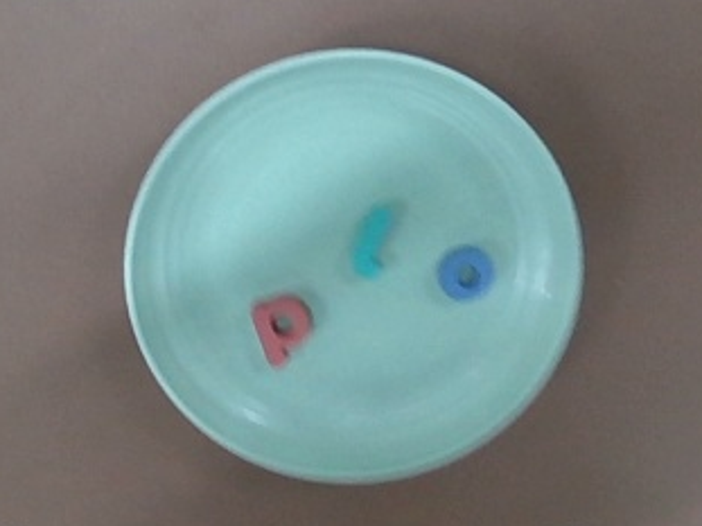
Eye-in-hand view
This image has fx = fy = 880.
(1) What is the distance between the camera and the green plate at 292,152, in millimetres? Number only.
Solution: 378
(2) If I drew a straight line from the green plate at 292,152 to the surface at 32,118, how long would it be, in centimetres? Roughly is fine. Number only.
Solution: 11
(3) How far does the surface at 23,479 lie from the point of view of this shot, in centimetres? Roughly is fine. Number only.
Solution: 43
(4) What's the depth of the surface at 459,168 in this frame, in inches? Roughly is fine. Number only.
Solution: 15
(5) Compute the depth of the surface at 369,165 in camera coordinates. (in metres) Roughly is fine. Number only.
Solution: 0.38
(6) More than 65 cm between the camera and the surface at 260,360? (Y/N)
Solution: N
